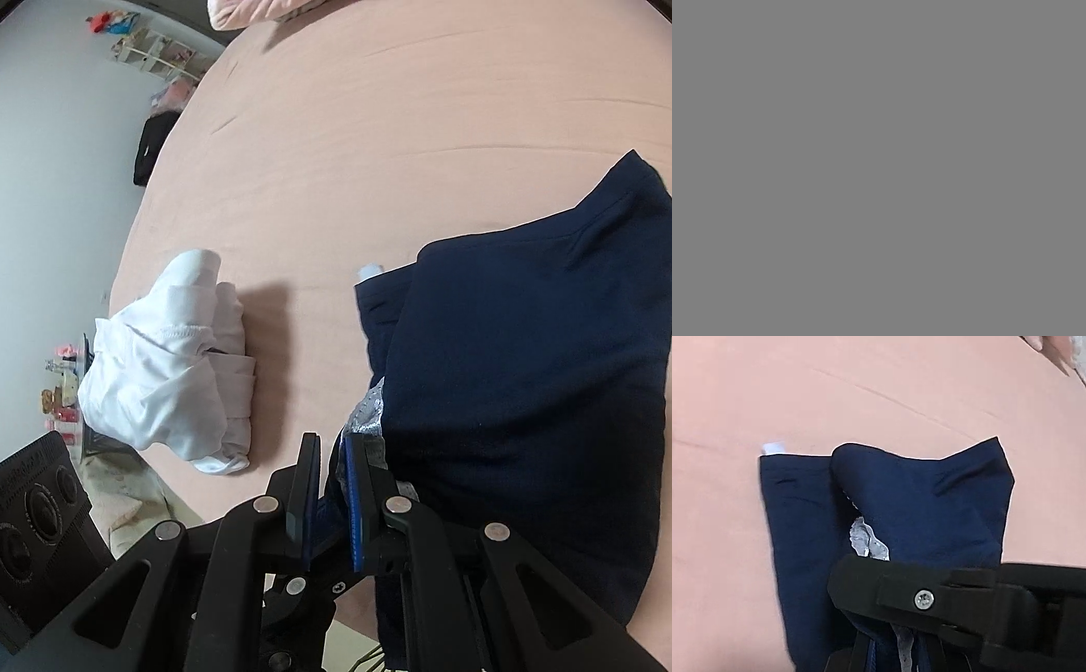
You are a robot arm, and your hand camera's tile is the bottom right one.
Tell me the distance from the viewpoint to the pink bed sheet at (797, 341). Report lengths in inches. Say it as you would aloud.
eleven inches

Work out how far the spot at (742, 445) is from the camera's viewpoint. Report lengths in inches. Say it as you would aloud.
eight inches

Is it the case that the spot at (838, 406) is closer to the camera than the spot at (1060, 382)?
yes

For my depth test, please say which of the spot at (795, 357) and the spot at (762, 446) is the farther object.
the spot at (795, 357)

In three-dimensional space, how far apart are the pink bed sheet at (797, 341) and the spot at (1037, 527), in inches? Say it as you would aloud.
twelve inches

The spot at (1037, 527) is how far from the camera, in inches? Say it as you would aloud.
twelve inches

What is the Euclidean distance between the spot at (1060, 382) and the spot at (1030, 514), in inches? Say it as you would aloud.
seventeen inches

